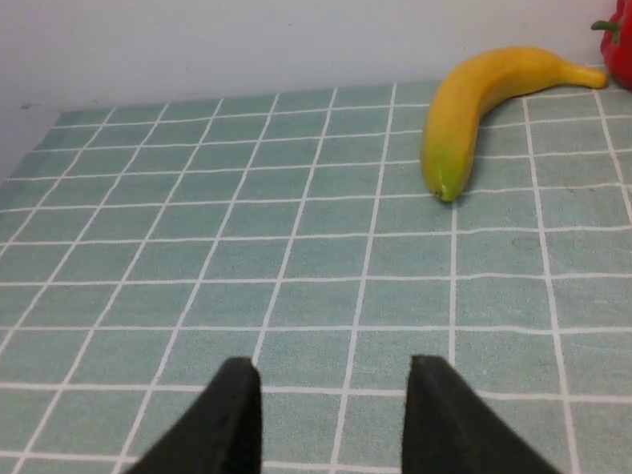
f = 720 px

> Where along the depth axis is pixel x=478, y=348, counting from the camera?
Pixel x=478, y=348 sits 32.9 cm from the camera.
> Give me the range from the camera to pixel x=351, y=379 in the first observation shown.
The estimated depth of pixel x=351, y=379 in the first observation shown from the camera is 32.6 cm.
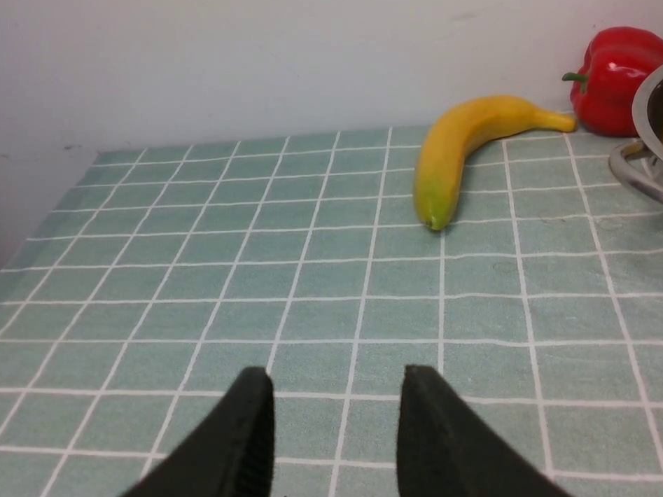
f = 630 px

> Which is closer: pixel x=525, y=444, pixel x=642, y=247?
For pixel x=525, y=444 versus pixel x=642, y=247, closer to the camera is pixel x=525, y=444.
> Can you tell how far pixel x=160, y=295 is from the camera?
Pixel x=160, y=295 sits 41.4 cm from the camera.
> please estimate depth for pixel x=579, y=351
Pixel x=579, y=351 has a depth from the camera of 32.3 cm.
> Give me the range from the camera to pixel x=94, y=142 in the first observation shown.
The camera sees pixel x=94, y=142 in the first observation shown at a depth of 56.4 cm.
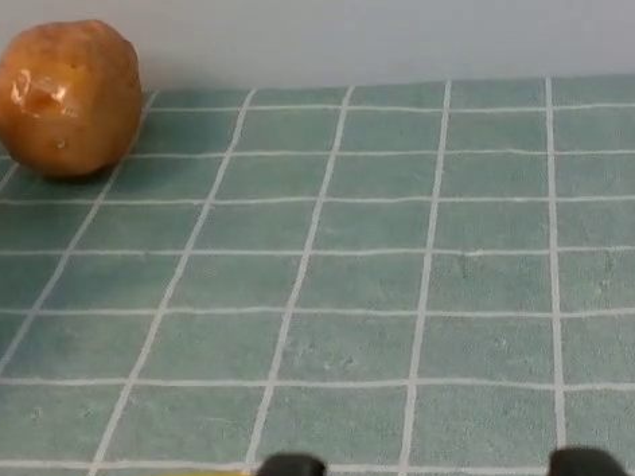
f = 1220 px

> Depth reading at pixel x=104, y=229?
Pixel x=104, y=229 sits 48.3 cm from the camera.
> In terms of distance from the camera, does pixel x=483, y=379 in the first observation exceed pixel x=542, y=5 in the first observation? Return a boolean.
False
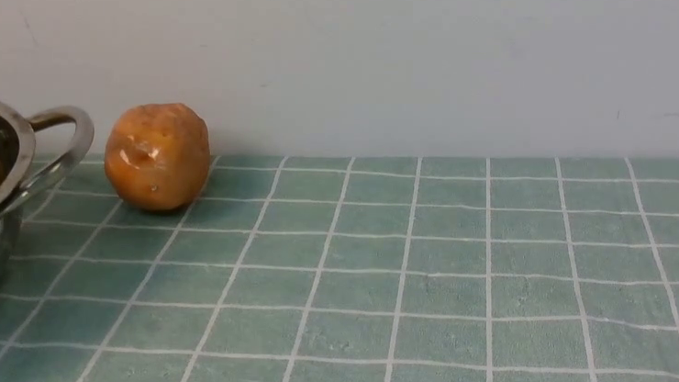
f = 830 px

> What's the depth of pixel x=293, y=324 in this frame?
Seen from the camera, pixel x=293, y=324 lies at a depth of 40.2 cm.
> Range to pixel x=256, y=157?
The estimated depth of pixel x=256, y=157 from the camera is 57.6 cm.
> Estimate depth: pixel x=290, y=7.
Looking through the camera, pixel x=290, y=7 is about 51.2 cm away.
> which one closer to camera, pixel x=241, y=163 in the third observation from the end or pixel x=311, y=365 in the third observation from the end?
Between pixel x=241, y=163 in the third observation from the end and pixel x=311, y=365 in the third observation from the end, the lens is nearest to pixel x=311, y=365 in the third observation from the end.
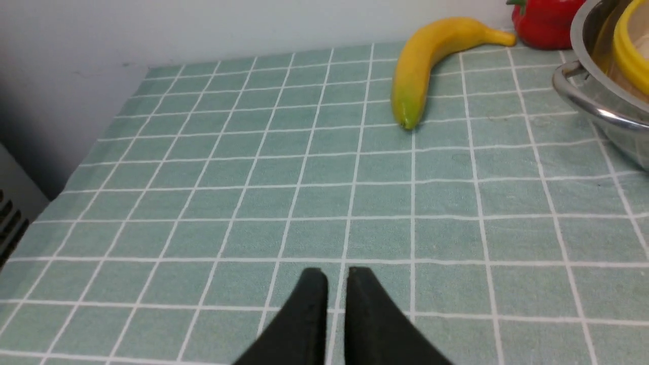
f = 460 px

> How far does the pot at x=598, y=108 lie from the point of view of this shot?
In camera coordinates, the pot at x=598, y=108 has a depth of 26.9 cm.
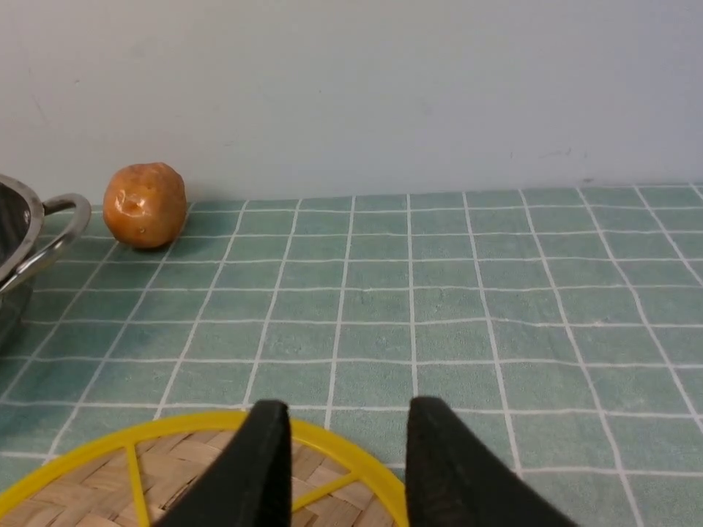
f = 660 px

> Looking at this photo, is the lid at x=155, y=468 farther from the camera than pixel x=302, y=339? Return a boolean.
False
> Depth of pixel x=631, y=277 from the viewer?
The depth of pixel x=631, y=277 is 42.4 cm.
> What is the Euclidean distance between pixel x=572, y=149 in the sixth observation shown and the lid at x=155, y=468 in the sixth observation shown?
The distance from pixel x=572, y=149 in the sixth observation shown to the lid at x=155, y=468 in the sixth observation shown is 38.5 cm.
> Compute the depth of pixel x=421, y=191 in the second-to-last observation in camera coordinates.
Looking through the camera, pixel x=421, y=191 in the second-to-last observation is about 34.6 cm away.
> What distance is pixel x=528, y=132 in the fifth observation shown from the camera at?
The picture puts pixel x=528, y=132 in the fifth observation shown at a depth of 37.5 cm.
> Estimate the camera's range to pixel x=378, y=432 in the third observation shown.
Relative to the camera, pixel x=378, y=432 in the third observation shown sits at a depth of 35.7 cm.
